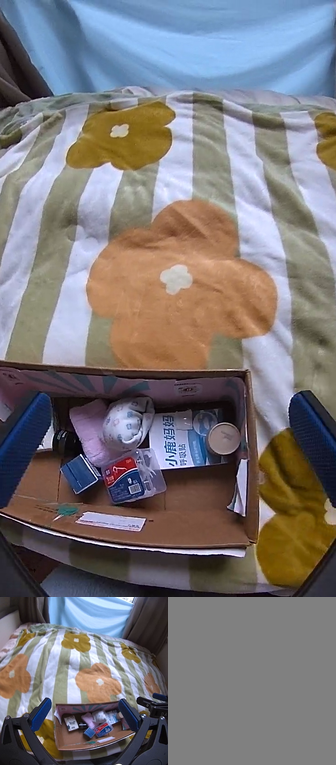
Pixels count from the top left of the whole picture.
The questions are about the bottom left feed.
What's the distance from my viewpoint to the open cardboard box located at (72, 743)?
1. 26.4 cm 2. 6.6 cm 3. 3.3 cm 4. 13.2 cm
1. 26.4 cm
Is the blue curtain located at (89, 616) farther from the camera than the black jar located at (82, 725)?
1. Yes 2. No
1. Yes
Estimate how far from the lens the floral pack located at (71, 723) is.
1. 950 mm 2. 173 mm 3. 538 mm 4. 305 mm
4. 305 mm
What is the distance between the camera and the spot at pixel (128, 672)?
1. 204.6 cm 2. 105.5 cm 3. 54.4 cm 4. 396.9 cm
3. 54.4 cm
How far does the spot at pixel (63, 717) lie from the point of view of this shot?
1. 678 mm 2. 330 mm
2. 330 mm
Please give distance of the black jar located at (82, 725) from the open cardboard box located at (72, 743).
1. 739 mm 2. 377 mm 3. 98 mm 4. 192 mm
3. 98 mm
